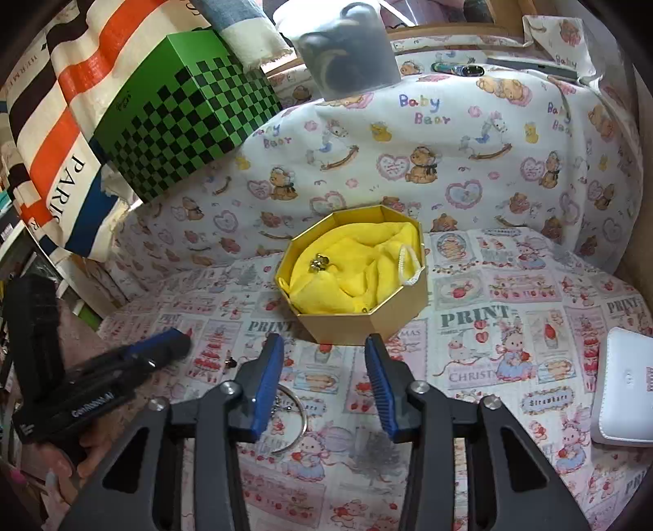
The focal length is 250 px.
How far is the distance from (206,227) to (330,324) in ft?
0.742

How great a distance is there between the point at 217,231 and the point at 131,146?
0.160 meters

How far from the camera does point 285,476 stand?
124 millimetres

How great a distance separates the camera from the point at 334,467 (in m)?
0.121

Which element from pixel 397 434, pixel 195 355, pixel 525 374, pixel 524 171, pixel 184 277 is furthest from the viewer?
pixel 184 277

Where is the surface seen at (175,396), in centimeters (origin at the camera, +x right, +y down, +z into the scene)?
(-15.4, 12.4, 20.2)

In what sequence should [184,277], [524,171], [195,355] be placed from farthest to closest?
[184,277], [195,355], [524,171]

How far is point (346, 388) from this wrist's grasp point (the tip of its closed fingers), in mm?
53

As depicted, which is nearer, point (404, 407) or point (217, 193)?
point (404, 407)

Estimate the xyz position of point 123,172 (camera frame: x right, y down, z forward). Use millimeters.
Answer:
(-245, -126, 211)

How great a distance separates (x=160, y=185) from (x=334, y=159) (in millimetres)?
197

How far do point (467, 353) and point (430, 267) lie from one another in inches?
3.43

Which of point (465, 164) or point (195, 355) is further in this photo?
point (195, 355)

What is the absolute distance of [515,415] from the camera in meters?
0.098

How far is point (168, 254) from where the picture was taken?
0.358 meters

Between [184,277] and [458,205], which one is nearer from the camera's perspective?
[458,205]

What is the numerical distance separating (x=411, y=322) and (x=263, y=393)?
0.129 meters

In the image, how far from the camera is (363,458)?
0.120 m

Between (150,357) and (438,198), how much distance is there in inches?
10.66

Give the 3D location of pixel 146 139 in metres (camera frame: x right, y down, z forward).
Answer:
(-0.180, -0.138, 0.176)

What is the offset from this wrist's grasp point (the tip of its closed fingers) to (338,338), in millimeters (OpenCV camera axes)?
(9, 9, 48)

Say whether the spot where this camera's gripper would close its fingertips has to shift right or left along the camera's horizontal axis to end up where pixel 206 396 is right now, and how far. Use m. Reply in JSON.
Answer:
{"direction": "left", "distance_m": 0.042}

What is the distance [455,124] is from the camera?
0.472 feet

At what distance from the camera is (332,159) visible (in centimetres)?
20.1

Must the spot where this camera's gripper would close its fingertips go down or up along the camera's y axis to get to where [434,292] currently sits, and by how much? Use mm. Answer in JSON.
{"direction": "up", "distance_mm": 24}

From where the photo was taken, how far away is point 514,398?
0.105 m

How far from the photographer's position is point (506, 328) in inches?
5.30
